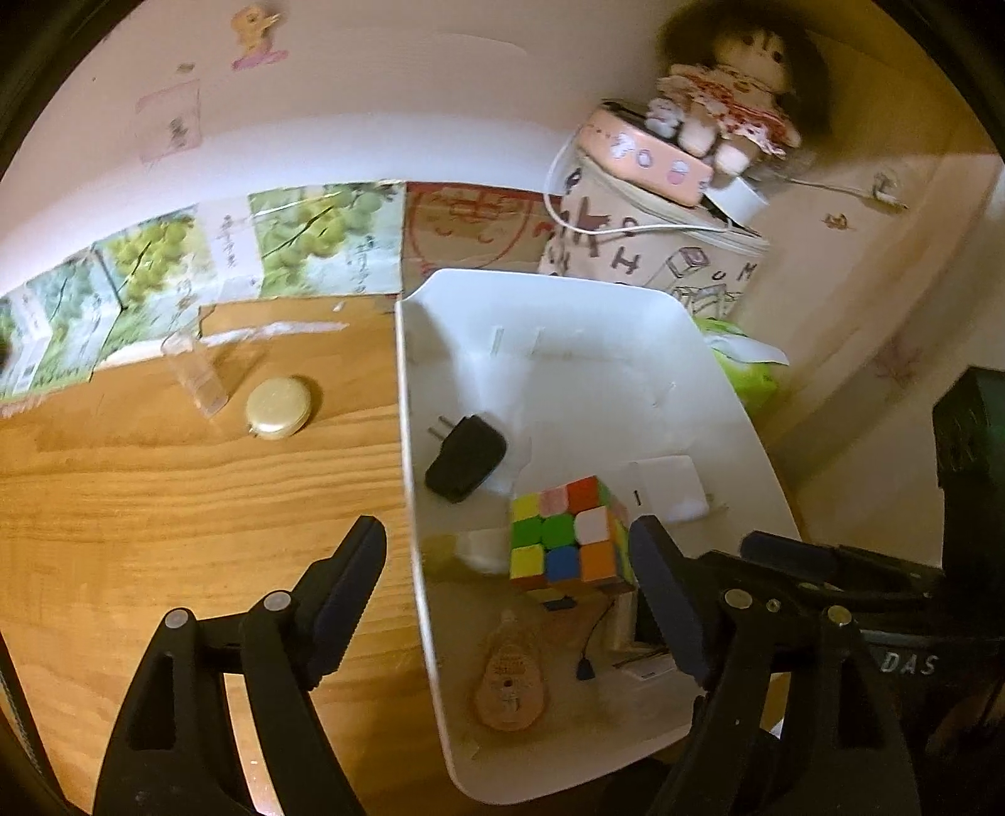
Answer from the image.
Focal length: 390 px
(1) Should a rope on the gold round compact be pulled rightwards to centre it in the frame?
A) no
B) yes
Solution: B) yes
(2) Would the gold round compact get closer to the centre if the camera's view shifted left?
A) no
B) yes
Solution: B) yes
